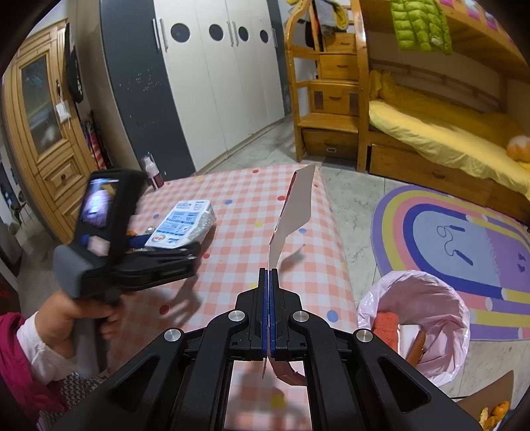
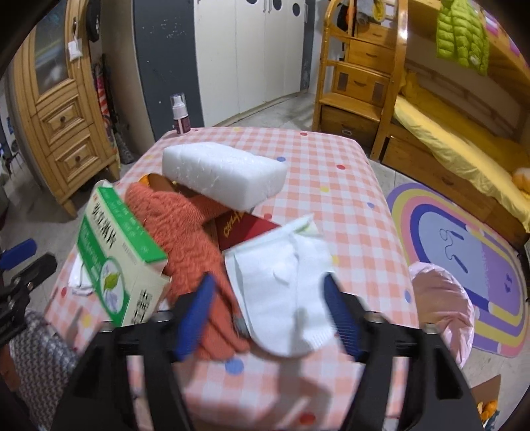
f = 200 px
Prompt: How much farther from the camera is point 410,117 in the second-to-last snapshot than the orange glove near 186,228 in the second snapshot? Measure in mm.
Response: 806 millimetres.

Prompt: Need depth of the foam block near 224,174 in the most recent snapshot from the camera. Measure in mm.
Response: Around 140 millimetres.

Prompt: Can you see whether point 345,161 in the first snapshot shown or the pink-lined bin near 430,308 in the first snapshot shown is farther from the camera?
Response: Point 345,161 in the first snapshot shown.

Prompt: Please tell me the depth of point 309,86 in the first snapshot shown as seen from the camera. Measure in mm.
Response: Around 1278 millimetres.

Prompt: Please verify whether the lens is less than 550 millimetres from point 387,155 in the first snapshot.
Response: Nope.

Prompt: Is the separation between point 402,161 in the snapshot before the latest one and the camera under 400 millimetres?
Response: Nope.

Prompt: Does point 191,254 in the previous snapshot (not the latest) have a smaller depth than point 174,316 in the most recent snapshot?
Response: Nope.

